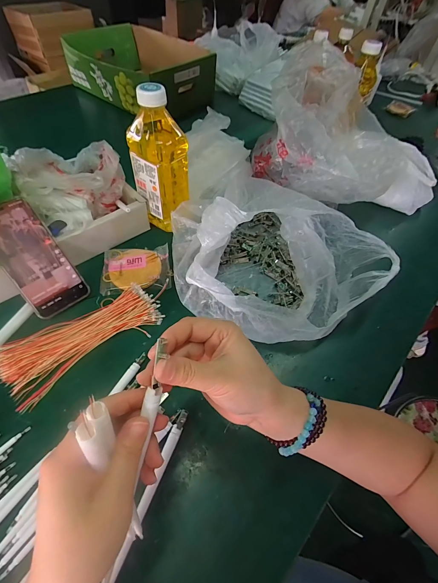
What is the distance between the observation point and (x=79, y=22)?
1.905m

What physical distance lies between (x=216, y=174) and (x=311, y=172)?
18.6cm

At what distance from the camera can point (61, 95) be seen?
953 millimetres

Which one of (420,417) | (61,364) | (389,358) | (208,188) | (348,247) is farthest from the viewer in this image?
(420,417)

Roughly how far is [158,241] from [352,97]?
1.658 ft

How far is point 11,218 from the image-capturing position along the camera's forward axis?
0.382 meters

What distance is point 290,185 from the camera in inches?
21.52

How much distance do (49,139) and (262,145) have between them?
845 mm

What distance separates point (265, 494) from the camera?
299 millimetres

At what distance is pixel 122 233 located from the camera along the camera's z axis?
0.498 m

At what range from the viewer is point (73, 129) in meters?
1.019

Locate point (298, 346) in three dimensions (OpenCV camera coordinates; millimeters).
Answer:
(118, 81, 410)

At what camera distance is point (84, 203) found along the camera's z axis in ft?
1.449

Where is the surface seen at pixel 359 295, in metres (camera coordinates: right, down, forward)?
(0.215, 0.006, 0.424)

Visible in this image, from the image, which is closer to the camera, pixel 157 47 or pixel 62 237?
pixel 62 237

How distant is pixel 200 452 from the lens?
1.038 feet

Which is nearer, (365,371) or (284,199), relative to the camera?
(365,371)

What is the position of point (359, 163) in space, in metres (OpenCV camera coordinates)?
(0.262, -0.238, 0.515)

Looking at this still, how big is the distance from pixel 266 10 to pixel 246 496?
2865mm

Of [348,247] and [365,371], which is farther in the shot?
[348,247]

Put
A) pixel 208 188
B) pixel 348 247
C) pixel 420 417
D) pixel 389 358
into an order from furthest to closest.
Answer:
pixel 420 417
pixel 208 188
pixel 348 247
pixel 389 358

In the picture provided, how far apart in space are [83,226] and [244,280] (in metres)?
0.269

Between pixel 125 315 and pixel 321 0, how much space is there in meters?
2.425
